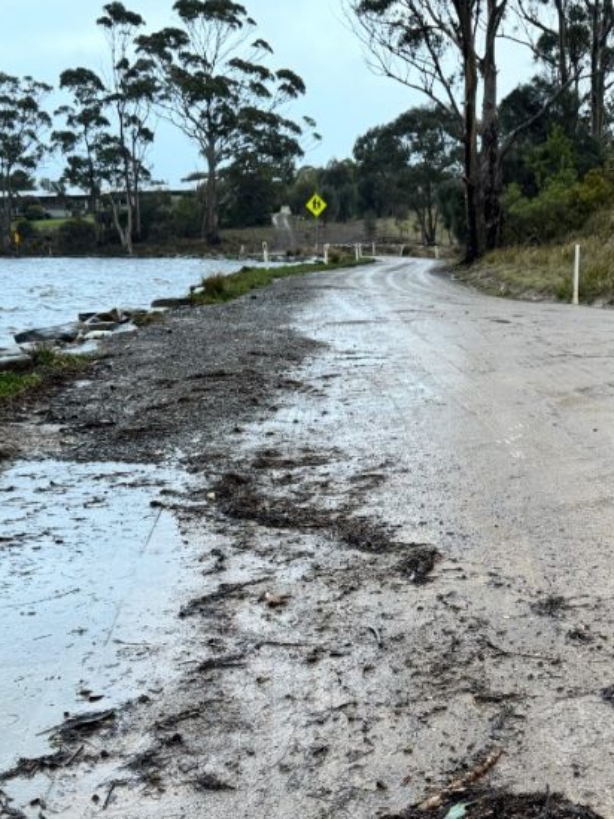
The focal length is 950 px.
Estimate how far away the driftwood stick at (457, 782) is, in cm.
256.1
